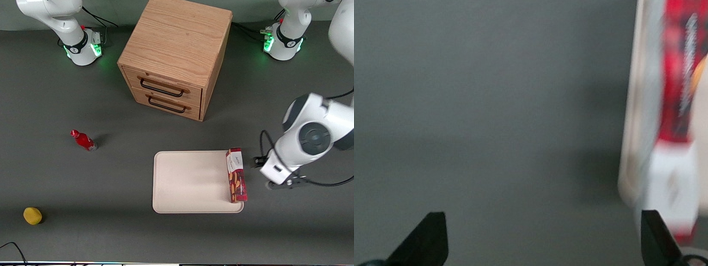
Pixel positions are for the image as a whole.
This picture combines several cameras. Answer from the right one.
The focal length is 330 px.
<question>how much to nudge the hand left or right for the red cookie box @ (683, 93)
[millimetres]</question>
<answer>114 millimetres right</answer>
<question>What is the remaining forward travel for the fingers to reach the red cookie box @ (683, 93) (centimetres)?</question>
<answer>13.1 centimetres</answer>
